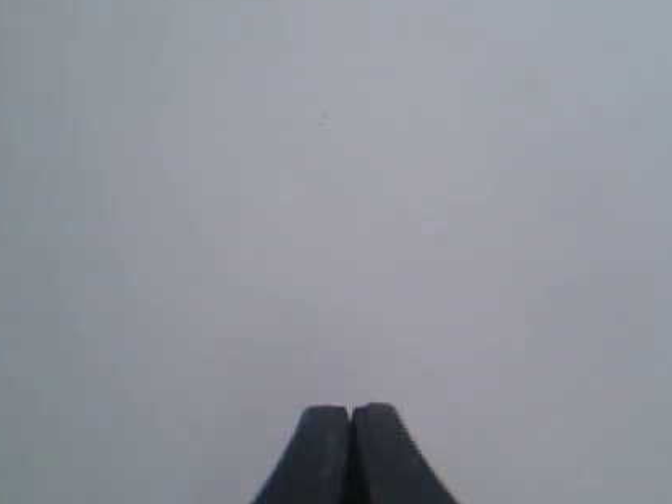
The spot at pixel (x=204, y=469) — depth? 0.516 m.
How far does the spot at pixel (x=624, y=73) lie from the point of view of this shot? 0.513 m.
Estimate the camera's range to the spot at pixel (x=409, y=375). 0.530 m.
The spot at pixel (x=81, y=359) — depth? 0.510 m.
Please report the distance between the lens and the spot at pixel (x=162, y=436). 0.514 m.
